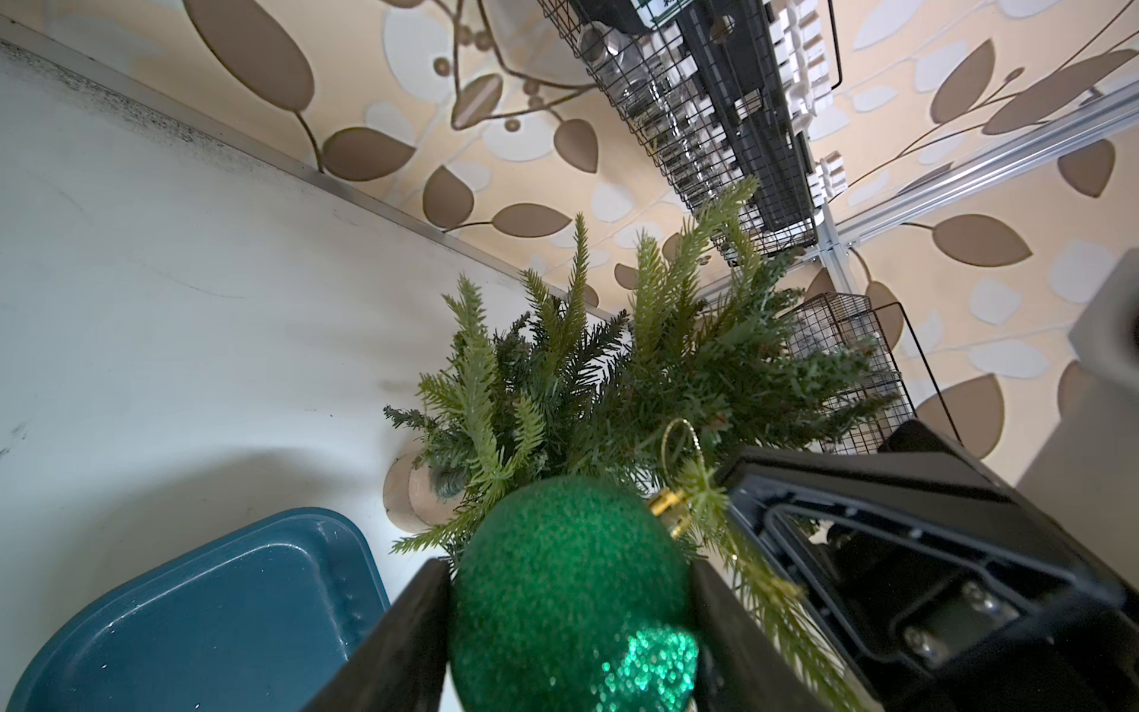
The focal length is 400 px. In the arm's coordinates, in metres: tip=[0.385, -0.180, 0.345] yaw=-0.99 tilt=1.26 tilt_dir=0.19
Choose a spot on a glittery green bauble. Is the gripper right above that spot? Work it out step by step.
Glittery green bauble: at (571, 636)
Going straight down, the gripper lands at: (568, 580)
Error right in the picture ≈ -0.018 m
Error up in the picture ≈ -0.011 m
Picture right, in the arm's axes = (cos(yaw), sin(yaw)) = (cos(-0.99), sin(-0.99)) = (0.549, -0.836)
Picture up, in the arm's axes = (-sin(yaw), cos(yaw)) = (0.836, 0.549)
Move = error right × picture right + error up × picture up = -0.018 × (0.549, -0.836) + (-0.011) × (0.836, 0.549) = (-0.019, 0.009) m
Target = tip + move = (0.385, -0.180) + (-0.019, 0.009) = (0.366, -0.171) m
Length of the move = √((-0.019)² + 0.009²) = 0.021 m
Lined up (within 0.02 m)? 0.021 ≥ 0.02, so no
